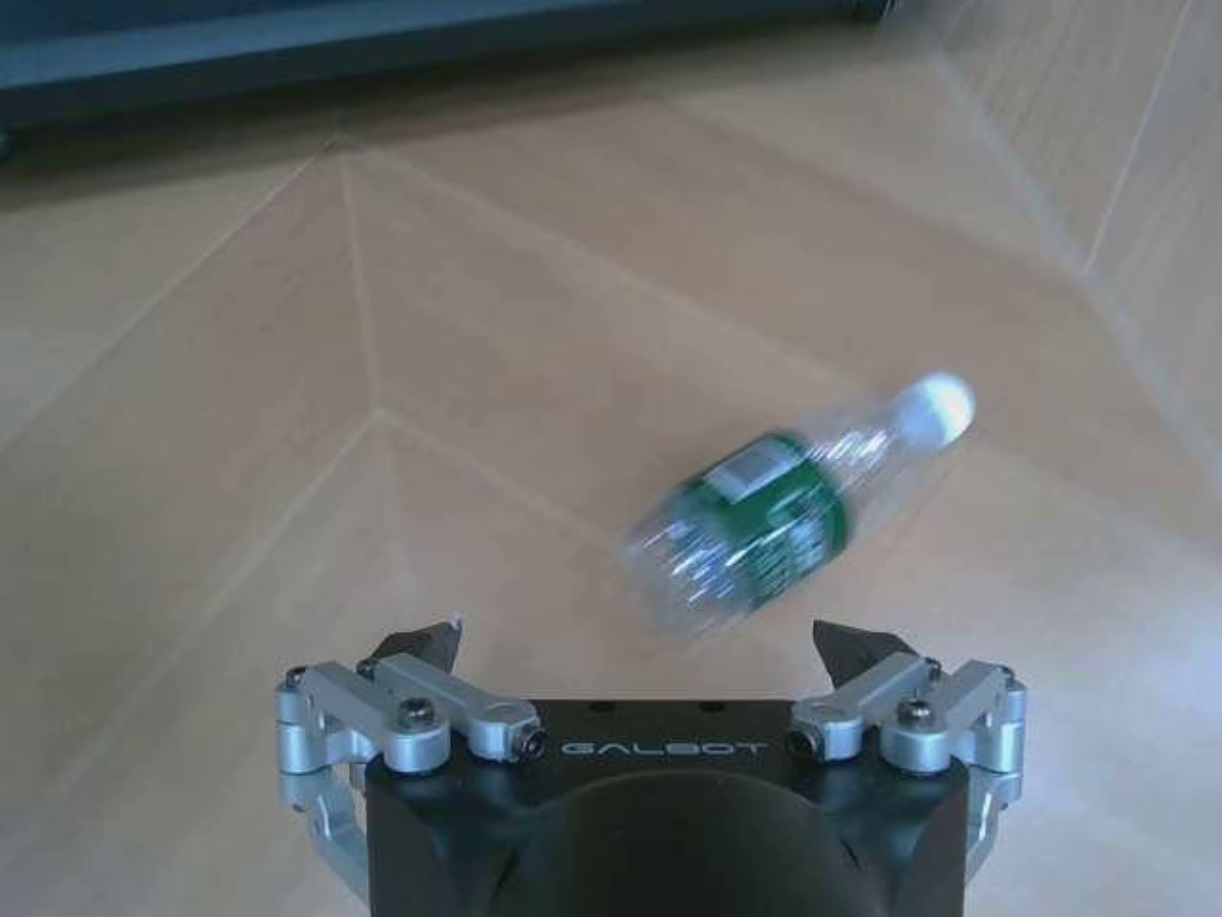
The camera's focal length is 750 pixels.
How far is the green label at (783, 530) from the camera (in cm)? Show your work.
Actual size ~ 5.7 cm
Edge pixels: (739, 452), (809, 574)
Apparent size = sqrt((809 - 739)**2 + (574 - 452)**2) = 141 px
Depth = focal length * actual size / apparent size = 750 * 5.7 / 141 = 30.3 cm
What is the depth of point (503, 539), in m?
0.342
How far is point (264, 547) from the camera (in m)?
0.335
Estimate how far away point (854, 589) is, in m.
0.338
